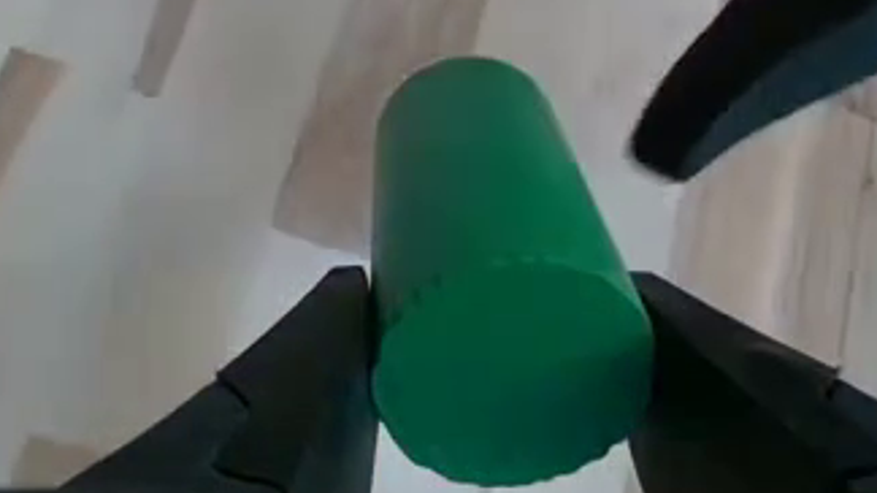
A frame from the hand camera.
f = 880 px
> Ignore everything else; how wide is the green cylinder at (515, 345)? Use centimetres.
2.7
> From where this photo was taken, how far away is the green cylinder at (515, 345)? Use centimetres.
8.8
